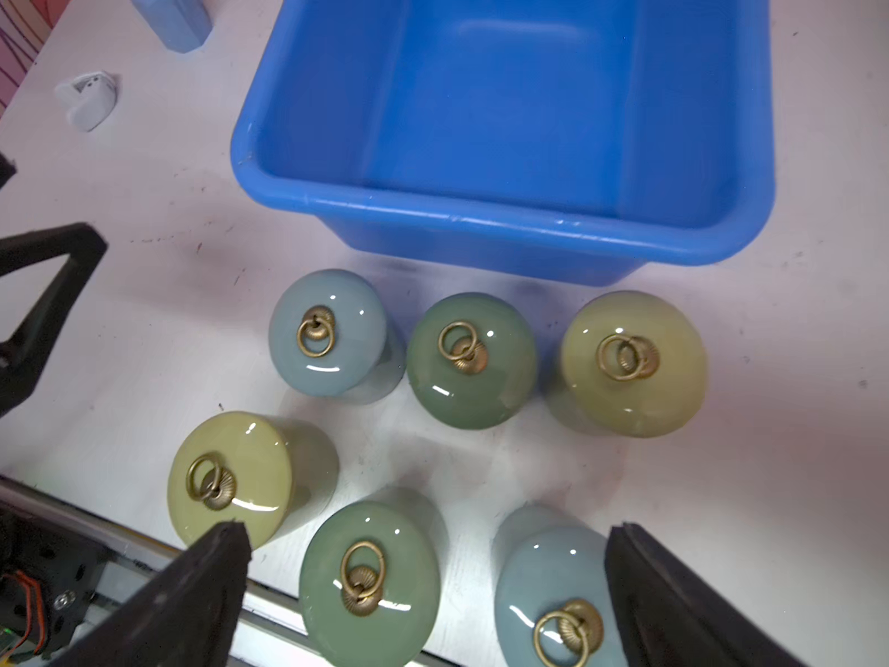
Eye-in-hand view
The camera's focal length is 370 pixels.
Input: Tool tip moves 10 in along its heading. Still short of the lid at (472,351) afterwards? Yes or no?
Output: no
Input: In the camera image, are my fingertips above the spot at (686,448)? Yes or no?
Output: no
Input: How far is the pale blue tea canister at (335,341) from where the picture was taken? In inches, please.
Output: 9.2
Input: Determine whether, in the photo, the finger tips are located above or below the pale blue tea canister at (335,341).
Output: below
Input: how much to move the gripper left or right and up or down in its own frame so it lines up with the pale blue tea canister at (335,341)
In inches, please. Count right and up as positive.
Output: (-2.5, -0.8)
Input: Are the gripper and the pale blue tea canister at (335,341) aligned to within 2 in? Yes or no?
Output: no
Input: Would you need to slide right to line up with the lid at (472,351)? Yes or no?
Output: yes
